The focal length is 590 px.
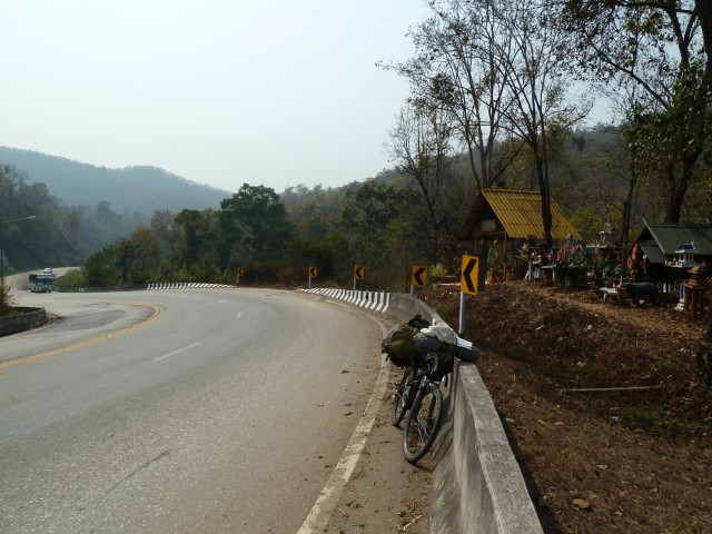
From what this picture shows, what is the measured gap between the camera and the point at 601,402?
8156 millimetres

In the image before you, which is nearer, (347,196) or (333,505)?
(333,505)

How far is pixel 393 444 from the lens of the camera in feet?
21.2

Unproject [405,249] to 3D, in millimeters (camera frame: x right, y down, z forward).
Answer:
(3605, -1256, 42938)

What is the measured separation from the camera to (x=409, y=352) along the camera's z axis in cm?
666

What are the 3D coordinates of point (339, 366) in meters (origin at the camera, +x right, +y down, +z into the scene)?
(-0.31, 1.92, 11.34)

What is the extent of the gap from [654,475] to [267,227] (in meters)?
65.4

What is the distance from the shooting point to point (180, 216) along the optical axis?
72688mm

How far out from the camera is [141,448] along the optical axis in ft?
20.3

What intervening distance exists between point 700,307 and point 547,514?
8.96 meters

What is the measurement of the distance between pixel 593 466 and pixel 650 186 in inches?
1158

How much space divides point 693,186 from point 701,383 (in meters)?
22.3

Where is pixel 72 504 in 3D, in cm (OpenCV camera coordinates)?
(-230, 193, 479)

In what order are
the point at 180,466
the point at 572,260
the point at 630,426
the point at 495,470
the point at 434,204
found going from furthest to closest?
the point at 434,204
the point at 572,260
the point at 630,426
the point at 180,466
the point at 495,470

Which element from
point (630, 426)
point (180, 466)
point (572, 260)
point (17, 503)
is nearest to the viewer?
point (17, 503)

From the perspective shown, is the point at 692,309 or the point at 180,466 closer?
the point at 180,466

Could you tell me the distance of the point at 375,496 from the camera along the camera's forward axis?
5086 mm

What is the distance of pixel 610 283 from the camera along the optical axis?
1470cm

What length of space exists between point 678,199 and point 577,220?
56.2 feet

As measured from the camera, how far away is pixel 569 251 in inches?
674

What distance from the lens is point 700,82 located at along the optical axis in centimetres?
1141

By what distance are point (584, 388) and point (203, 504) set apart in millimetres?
6067

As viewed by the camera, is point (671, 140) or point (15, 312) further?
point (15, 312)
